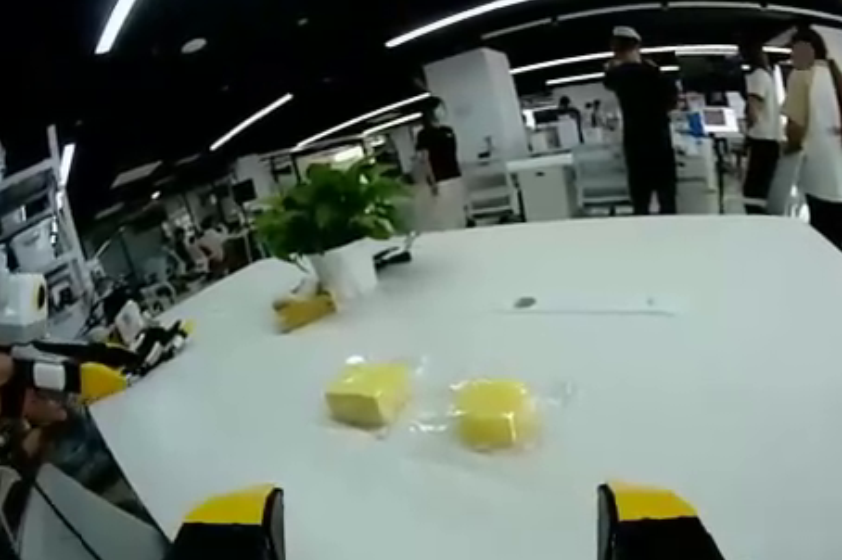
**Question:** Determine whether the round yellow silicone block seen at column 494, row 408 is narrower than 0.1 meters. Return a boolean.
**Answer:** True

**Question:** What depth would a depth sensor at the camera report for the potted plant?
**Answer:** It's roughly 0.818 meters from the lens.

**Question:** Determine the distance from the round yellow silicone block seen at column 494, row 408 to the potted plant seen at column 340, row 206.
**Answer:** Approximately 0.623 meters.

